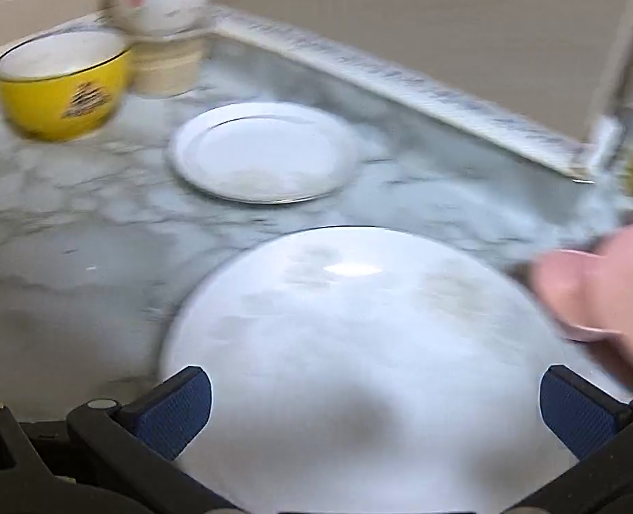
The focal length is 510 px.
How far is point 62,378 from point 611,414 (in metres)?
0.26

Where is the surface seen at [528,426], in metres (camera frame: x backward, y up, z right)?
(-0.236, -0.087, 0.105)

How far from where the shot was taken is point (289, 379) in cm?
25.1

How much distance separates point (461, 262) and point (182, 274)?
0.569 feet

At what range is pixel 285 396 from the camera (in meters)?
0.24

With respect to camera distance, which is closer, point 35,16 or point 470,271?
point 470,271

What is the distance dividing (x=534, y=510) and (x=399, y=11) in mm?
415

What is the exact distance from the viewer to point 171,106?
1.602ft

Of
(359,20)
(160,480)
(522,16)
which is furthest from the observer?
(359,20)

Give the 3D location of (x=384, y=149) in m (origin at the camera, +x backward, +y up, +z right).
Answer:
(-0.452, 0.096, 0.060)

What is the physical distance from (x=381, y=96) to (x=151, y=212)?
0.22 m

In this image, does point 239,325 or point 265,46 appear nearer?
point 239,325

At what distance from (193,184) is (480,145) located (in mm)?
230

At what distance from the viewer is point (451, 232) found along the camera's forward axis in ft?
1.23

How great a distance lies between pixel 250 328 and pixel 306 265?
0.180 feet

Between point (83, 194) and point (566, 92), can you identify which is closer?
point (566, 92)

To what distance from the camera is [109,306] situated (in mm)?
296

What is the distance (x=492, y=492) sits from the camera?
0.21m

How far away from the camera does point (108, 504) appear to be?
0.06 metres

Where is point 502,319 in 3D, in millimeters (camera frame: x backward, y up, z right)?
(-277, -36, 104)

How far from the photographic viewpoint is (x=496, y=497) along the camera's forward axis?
0.21 m

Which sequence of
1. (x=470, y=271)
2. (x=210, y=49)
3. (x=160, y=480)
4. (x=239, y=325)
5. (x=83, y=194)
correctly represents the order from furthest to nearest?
(x=210, y=49)
(x=83, y=194)
(x=470, y=271)
(x=239, y=325)
(x=160, y=480)

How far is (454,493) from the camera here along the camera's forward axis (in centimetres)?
21.6
